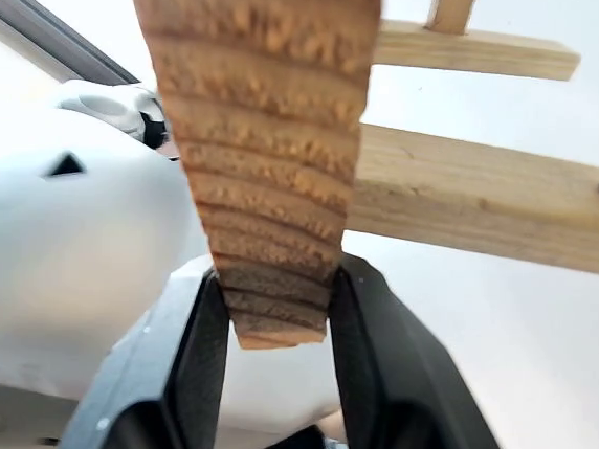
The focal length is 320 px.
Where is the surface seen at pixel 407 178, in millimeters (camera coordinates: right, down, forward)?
(28, -12, 83)

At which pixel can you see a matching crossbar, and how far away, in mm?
[484, 193], 83 mm

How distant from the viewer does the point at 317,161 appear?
0.213 feet

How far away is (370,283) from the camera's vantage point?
74mm

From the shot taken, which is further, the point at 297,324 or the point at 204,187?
the point at 297,324

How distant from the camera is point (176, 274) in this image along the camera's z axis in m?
0.08

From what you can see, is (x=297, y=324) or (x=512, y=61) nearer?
(x=297, y=324)

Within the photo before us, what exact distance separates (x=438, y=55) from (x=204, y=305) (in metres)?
0.17

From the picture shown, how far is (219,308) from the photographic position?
3.21 inches

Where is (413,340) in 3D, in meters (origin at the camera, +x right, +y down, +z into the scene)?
(0.022, 0.023, 0.062)

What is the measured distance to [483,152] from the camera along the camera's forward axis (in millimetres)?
99

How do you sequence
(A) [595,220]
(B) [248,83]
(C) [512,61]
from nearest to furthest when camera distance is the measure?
(B) [248,83] < (A) [595,220] < (C) [512,61]

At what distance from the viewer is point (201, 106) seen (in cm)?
6.0

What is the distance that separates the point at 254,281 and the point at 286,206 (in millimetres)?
23

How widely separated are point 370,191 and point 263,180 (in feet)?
0.09

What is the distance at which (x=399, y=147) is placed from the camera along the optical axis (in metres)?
0.10

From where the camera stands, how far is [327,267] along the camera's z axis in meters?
0.08

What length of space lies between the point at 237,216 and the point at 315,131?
25 mm
